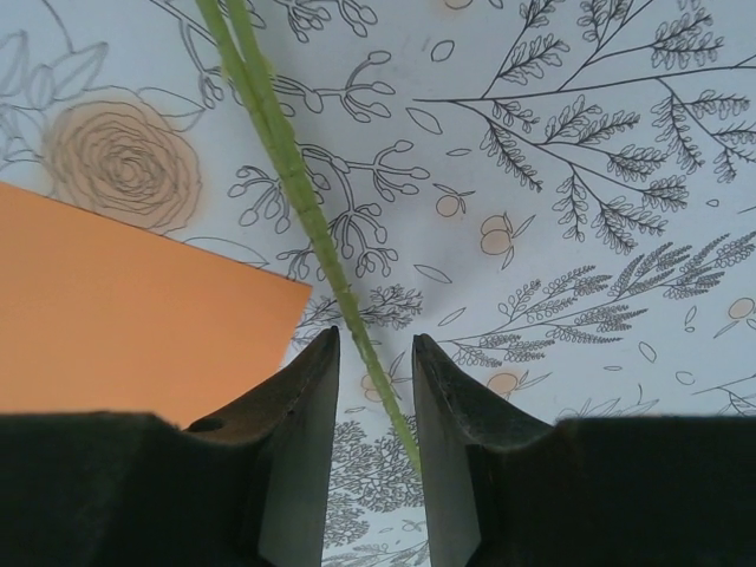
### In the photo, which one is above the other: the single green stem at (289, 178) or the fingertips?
The single green stem at (289, 178)

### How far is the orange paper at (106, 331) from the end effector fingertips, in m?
Roughly 0.086 metres

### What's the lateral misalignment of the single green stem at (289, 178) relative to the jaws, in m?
Left by 0.024 metres

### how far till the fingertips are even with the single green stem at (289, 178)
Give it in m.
Roughly 0.023 metres

